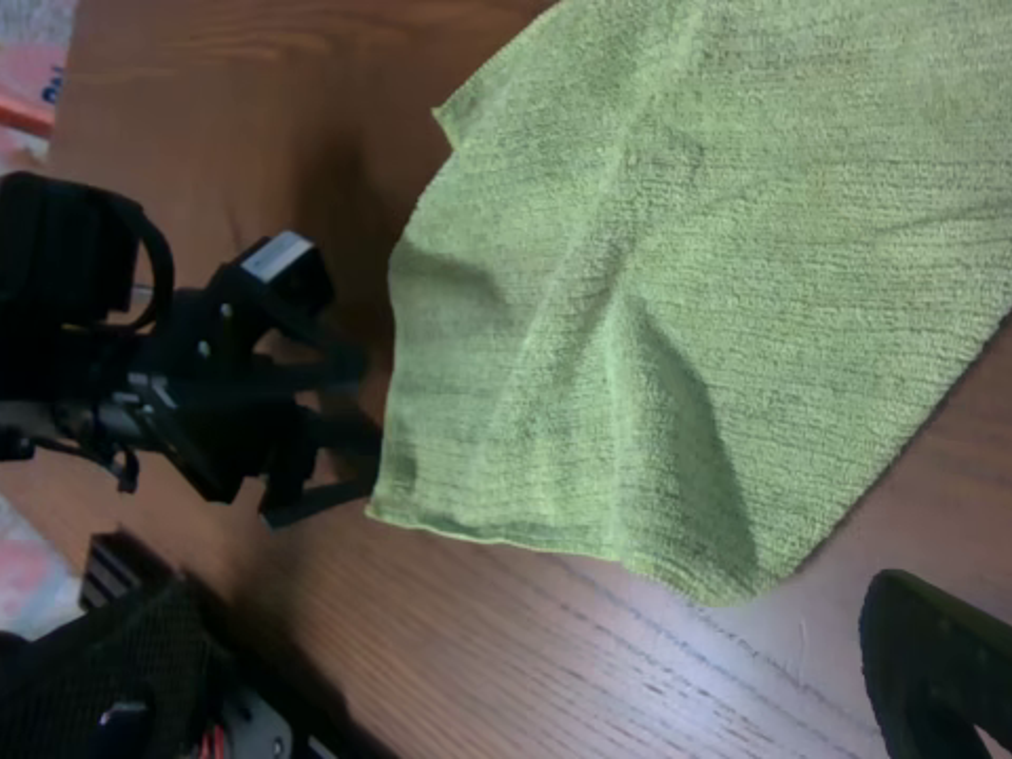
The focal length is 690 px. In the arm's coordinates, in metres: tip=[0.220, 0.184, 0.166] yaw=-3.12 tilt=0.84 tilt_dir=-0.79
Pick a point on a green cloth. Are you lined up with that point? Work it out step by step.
Green cloth: at (760, 192)
Where the gripper would land if lowered straight down: (834, 537)
Offset right in the picture ≈ -0.019 m
Offset up in the picture ≈ 0.127 m
Picture right, in the arm's axes = (cos(yaw), sin(yaw)) = (cos(-3.12), sin(-3.12)) = (-1.000, -0.022)
Picture up, in the arm's axes = (-sin(yaw), cos(yaw)) = (0.022, -1.000)
Move = offset right × picture right + offset up × picture up = -0.019 × (-1.000, -0.022) + 0.127 × (0.022, -1.000) = (0.022, -0.127) m
New position = tip + move = (0.220, 0.184) + (0.022, -0.127) = (0.242, 0.057) m
Length of the move = √(0.022² + (-0.127)²) = 0.129 m
Lined up (within 0.02 m)? 0.129 ≥ 0.02, so no
